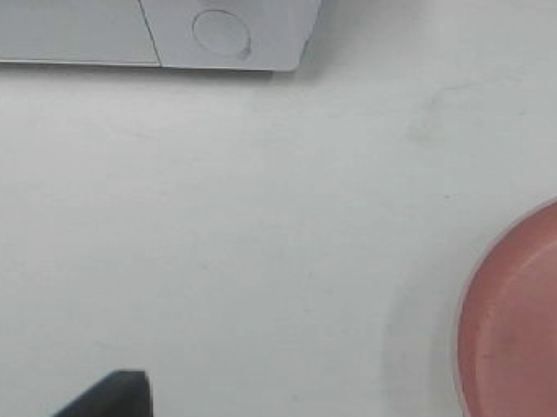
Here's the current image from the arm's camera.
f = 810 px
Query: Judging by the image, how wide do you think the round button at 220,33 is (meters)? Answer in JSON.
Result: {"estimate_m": 0.04}
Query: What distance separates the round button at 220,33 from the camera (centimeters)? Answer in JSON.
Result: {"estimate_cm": 51}
